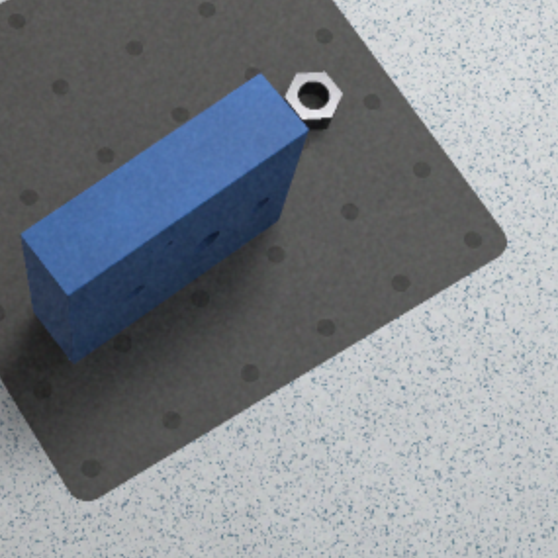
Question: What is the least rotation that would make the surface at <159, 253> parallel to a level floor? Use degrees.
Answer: 90°.

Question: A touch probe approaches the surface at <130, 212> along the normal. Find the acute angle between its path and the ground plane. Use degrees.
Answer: 90°.

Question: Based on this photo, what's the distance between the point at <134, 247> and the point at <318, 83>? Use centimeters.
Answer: 22.5 centimeters.

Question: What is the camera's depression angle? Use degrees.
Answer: 68°.

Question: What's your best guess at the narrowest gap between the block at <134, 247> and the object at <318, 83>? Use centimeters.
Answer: 4.9 centimeters.

